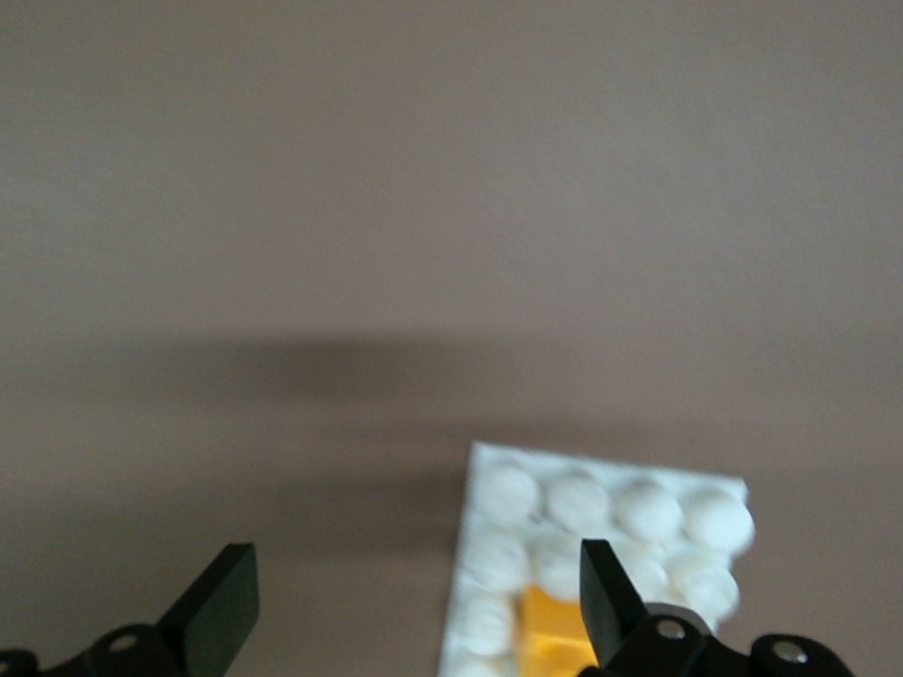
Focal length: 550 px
fingertip-to-yellow block at (555,635) lateral offset: Right: 53 millimetres.
Tool tip up/down in camera frame to the yellow block at (555,635): Down.
depth at the yellow block at (555,635): 233 millimetres.
